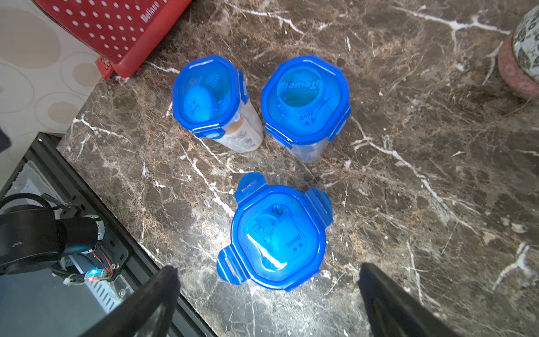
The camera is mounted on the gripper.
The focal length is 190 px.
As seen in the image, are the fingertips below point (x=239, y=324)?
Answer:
no
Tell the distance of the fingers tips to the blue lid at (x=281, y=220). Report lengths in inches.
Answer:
3.1 inches
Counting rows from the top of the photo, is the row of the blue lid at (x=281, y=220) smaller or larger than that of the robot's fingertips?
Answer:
smaller
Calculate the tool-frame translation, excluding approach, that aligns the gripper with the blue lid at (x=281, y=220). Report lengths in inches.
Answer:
right 0.4 inches, down 1.2 inches
